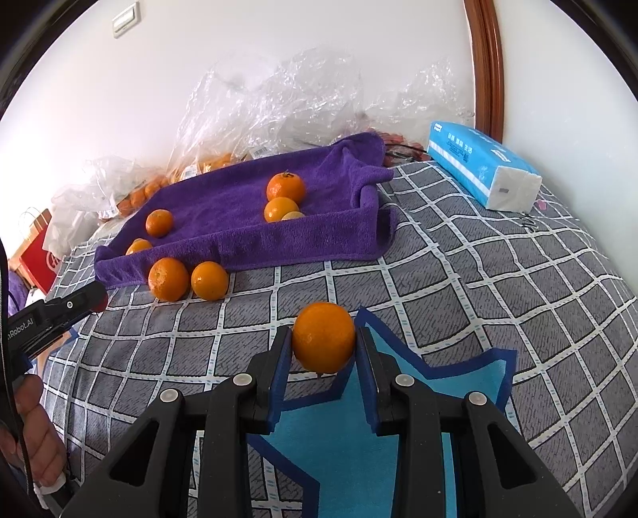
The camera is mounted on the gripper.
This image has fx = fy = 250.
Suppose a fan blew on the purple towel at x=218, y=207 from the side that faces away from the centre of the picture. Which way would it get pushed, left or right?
right
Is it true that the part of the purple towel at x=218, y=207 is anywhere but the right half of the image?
yes
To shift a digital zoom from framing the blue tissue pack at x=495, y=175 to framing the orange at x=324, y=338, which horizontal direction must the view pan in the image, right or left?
left
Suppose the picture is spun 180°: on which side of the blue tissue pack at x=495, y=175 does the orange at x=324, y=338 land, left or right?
right
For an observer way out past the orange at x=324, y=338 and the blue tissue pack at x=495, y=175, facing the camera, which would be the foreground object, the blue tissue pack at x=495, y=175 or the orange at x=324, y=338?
the blue tissue pack
